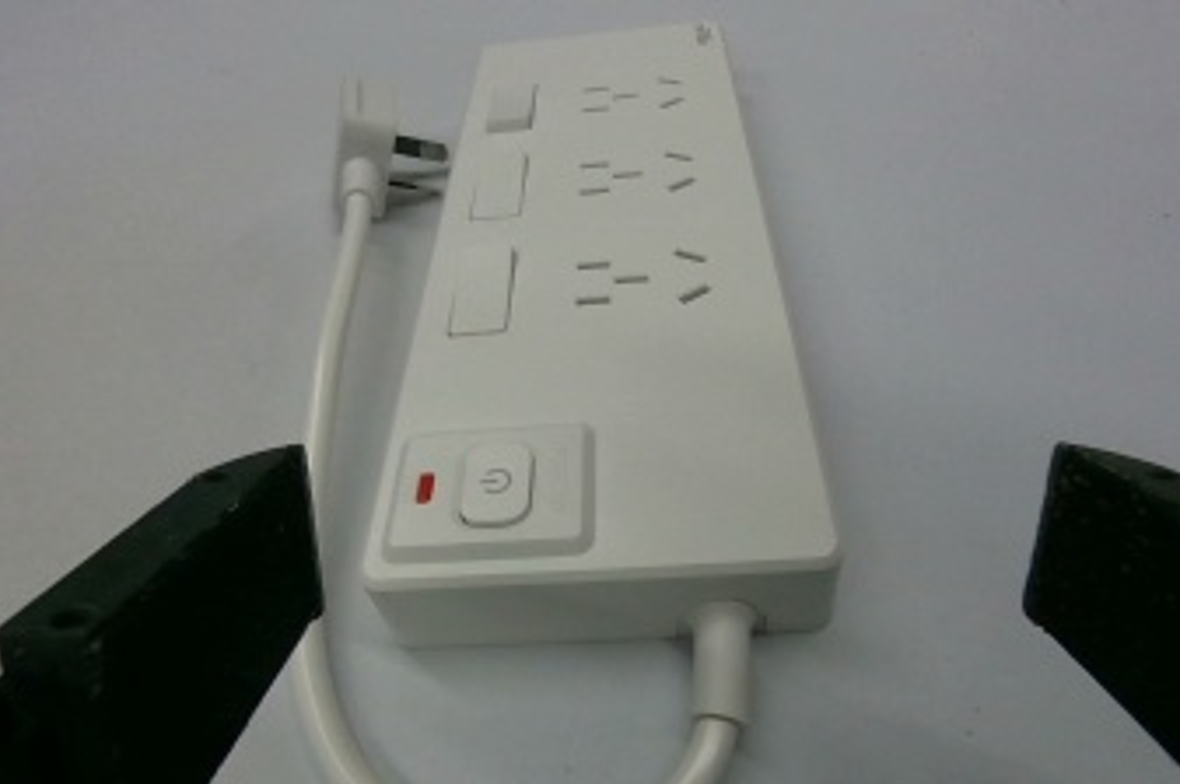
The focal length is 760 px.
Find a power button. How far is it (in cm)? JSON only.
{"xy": [495, 484], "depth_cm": 14.1}
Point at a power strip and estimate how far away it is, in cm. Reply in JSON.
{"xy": [614, 351], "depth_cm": 16.4}
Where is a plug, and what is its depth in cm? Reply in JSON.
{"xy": [386, 145], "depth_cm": 22.9}
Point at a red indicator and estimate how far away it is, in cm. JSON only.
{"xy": [425, 488], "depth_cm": 14.3}
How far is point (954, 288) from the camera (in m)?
0.201
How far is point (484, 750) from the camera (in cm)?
13.8
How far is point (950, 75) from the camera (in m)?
0.271
